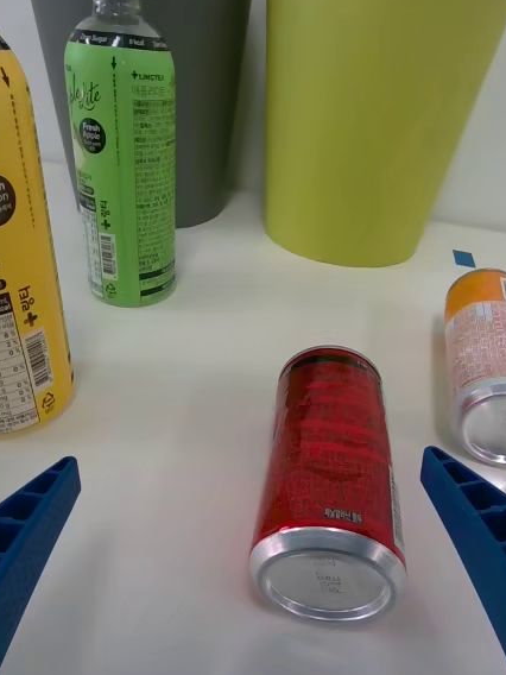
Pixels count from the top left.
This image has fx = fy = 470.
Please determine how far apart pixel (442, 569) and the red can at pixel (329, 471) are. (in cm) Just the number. 7.5
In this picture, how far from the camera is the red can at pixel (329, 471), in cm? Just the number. 16.3
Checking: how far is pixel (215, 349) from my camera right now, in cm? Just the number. 30.0
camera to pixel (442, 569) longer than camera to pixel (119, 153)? No.
